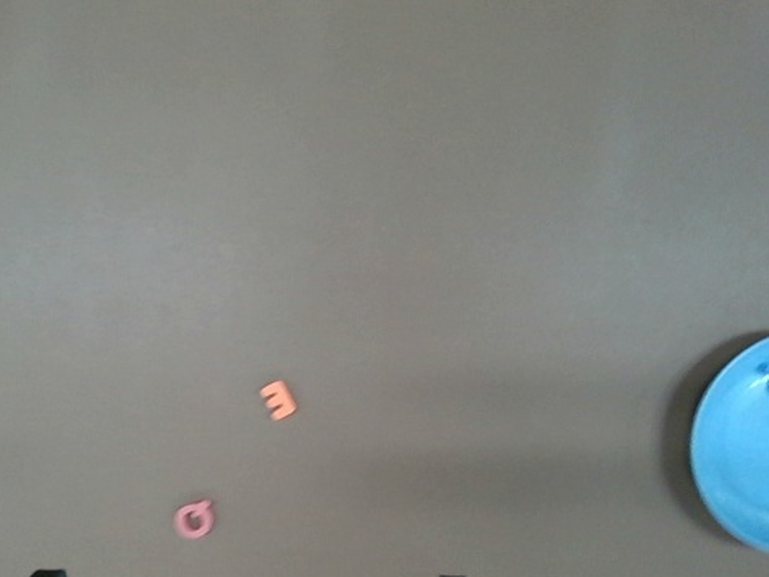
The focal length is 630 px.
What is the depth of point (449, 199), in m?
0.55
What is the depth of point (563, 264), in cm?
55.4
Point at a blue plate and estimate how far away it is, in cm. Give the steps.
Location: (748, 425)
Opposite edges: (747, 349), (747, 542)
Size in the image = 542 − 349 = 193 px
True size ≈ 16.9 cm
Depth = focal length × true size / size in the image = 630 × 16.9 / 193 = 55.2 cm
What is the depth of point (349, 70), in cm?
54.6
